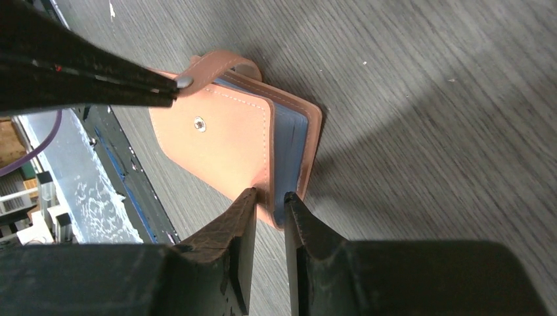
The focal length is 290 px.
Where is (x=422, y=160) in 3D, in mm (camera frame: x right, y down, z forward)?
(58, -1, 111)

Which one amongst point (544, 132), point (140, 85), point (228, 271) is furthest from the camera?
point (140, 85)

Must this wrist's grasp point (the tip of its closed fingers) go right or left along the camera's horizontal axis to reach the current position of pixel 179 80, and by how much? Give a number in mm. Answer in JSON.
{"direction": "left", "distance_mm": 39}

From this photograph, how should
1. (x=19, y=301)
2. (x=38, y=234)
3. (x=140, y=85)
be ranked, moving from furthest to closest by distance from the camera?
(x=38, y=234) → (x=140, y=85) → (x=19, y=301)

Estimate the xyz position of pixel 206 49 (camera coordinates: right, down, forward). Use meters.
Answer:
(-0.043, -0.070, 0.177)

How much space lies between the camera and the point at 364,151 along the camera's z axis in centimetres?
12.7

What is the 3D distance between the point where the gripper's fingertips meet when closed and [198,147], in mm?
51

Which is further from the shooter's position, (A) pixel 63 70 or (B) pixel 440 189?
(B) pixel 440 189

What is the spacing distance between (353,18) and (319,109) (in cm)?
4.0

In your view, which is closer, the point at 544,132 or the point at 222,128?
the point at 544,132

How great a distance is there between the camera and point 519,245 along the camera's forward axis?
3.84 inches

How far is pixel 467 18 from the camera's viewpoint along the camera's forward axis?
8.9 centimetres

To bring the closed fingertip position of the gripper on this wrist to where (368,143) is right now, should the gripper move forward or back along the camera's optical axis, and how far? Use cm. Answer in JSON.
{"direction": "back", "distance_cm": 2.5}

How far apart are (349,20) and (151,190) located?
0.265 meters

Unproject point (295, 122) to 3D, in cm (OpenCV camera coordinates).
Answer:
(0.9, -1.8, 13.1)

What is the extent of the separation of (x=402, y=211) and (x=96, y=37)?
0.321 meters

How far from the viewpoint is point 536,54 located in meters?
0.082

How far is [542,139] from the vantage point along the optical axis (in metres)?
0.086

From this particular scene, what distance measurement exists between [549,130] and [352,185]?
7.2 centimetres

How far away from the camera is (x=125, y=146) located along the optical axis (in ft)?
1.041

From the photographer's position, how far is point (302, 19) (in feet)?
0.419

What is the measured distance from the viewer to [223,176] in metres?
0.158

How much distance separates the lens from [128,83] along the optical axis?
104 mm

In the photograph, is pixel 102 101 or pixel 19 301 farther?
pixel 102 101

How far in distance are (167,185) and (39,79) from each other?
20.0 centimetres

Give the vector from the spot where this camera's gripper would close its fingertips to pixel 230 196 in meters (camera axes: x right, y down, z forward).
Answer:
(-0.022, 0.002, 0.014)

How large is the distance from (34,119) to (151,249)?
79.2 centimetres
